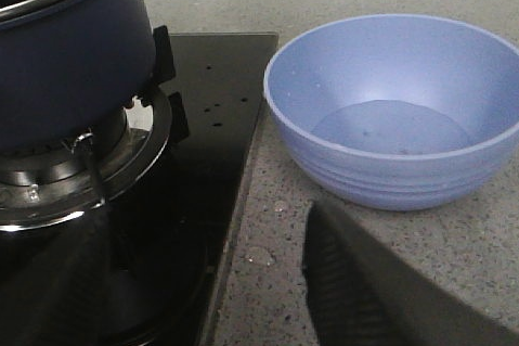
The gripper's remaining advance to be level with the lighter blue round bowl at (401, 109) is 24.8 centimetres.
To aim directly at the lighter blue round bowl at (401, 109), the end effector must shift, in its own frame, down.
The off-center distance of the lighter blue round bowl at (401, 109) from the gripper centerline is 13.8 centimetres right.
